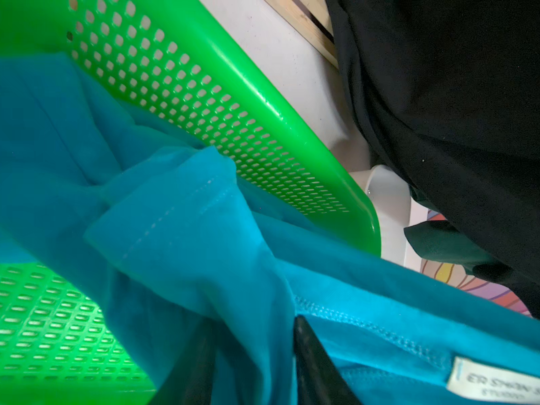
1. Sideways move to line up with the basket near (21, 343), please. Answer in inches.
left by 5.9
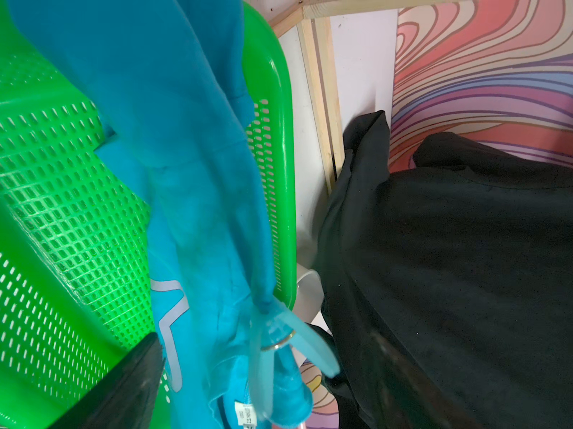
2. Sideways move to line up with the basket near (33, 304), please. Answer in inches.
left by 7.3
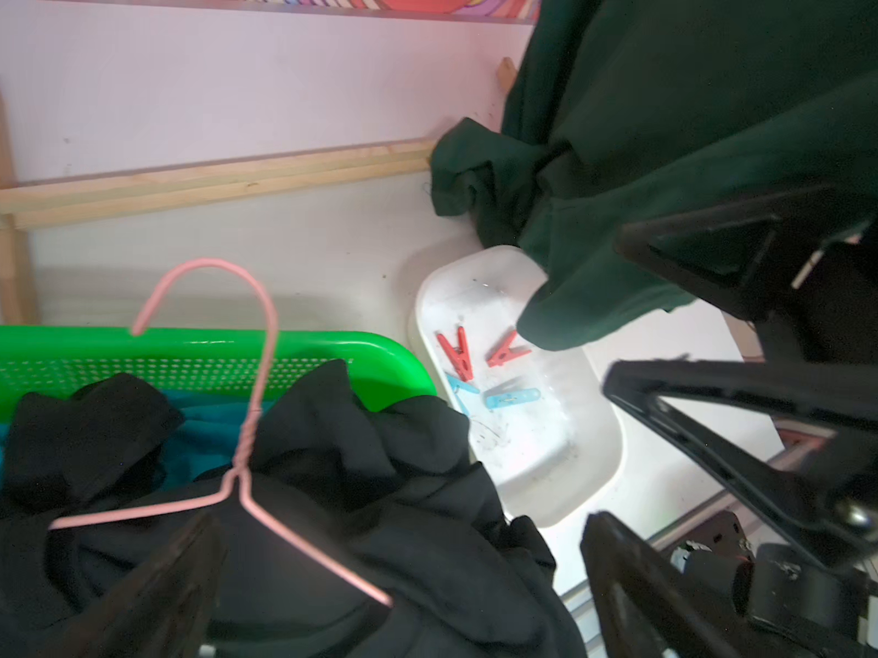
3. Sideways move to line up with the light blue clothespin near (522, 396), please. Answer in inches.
right by 5.3
